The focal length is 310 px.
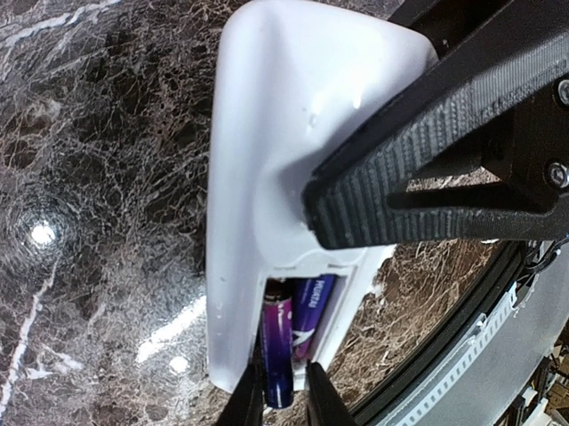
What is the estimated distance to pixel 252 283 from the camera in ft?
0.235

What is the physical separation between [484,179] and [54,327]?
344 mm

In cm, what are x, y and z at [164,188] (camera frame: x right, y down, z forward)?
(-5.5, -1.3, 14.3)

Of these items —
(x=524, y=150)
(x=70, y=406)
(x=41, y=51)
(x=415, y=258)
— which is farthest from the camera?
(x=415, y=258)

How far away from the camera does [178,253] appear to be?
0.151 m

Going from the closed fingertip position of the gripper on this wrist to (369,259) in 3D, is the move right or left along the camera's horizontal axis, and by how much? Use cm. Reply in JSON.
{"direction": "right", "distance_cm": 2.1}

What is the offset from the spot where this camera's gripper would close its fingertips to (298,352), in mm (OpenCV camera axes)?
(5, -7, 3)

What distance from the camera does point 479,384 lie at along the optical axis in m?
0.319

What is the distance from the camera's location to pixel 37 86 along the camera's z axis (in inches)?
4.30

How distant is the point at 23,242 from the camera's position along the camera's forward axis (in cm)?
12.0

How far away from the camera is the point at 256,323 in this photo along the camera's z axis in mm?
80

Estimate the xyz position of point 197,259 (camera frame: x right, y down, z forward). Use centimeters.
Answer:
(-4.1, 2.4, 15.6)

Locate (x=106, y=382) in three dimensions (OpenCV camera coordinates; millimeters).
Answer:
(-104, 103, 147)

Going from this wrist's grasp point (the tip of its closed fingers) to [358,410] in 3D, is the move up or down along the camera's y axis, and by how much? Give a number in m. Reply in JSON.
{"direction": "down", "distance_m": 0.124}

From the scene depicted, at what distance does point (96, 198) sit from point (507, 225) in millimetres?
162

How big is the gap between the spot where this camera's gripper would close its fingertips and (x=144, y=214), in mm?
100

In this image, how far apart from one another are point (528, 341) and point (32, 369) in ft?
2.124

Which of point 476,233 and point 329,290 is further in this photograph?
point 329,290

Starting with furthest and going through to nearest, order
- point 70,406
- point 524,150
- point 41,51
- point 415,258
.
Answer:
point 415,258
point 70,406
point 41,51
point 524,150

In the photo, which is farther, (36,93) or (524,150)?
(36,93)

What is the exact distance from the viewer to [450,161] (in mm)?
89

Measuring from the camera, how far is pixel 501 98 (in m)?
0.041

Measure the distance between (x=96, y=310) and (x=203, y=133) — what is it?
0.110m

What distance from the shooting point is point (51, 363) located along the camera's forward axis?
13.3 cm

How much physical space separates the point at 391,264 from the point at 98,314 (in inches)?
7.50

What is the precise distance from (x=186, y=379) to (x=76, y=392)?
0.075 meters

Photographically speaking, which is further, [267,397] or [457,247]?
[457,247]
